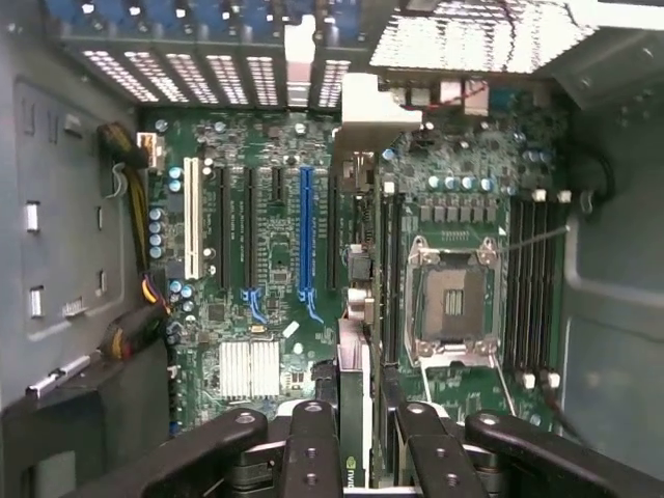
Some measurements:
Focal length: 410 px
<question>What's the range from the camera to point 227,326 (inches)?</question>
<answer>12.1 in</answer>
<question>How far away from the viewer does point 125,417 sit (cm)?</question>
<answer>22.0 cm</answer>
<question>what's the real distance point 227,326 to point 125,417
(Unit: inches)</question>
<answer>3.9 in</answer>
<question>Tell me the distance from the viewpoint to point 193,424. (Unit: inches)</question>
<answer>12.1 in</answer>
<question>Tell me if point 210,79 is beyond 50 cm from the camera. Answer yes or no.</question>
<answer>no</answer>
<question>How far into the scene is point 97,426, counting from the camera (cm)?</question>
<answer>19.4 cm</answer>
